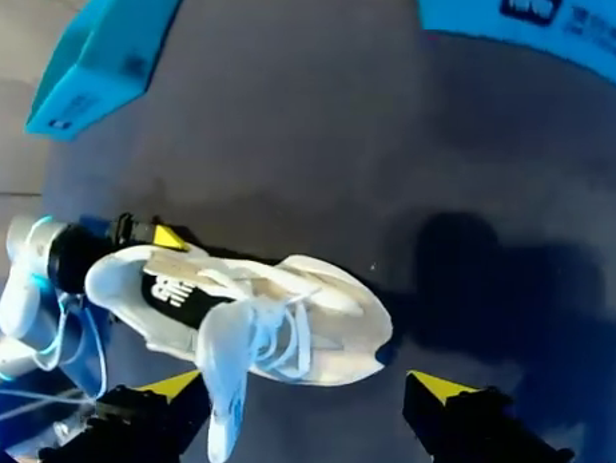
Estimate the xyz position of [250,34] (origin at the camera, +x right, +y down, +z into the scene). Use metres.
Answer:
(-0.073, -0.262, 0.298)

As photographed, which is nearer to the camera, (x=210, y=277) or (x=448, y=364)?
(x=210, y=277)

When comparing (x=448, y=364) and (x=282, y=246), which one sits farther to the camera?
(x=282, y=246)

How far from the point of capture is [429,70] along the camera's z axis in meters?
0.222

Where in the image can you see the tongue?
[223, 378]

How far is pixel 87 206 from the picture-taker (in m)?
0.421

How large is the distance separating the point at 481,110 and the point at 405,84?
0.074 metres

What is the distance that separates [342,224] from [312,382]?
0.442 feet

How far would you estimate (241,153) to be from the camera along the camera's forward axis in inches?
11.41

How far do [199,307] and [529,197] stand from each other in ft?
1.064

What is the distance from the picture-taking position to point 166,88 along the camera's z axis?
1.140 ft

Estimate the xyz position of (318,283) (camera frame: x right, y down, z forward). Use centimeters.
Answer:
(0.8, 3.6, 19.4)

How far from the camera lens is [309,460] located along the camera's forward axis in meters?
0.247

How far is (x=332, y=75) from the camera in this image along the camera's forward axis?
25.6cm

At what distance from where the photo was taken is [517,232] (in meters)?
0.192

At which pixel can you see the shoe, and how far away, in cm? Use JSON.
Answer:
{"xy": [277, 303], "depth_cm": 17.8}

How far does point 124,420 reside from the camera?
52mm

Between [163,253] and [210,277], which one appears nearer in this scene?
[210,277]

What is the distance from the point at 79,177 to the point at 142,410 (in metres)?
0.608
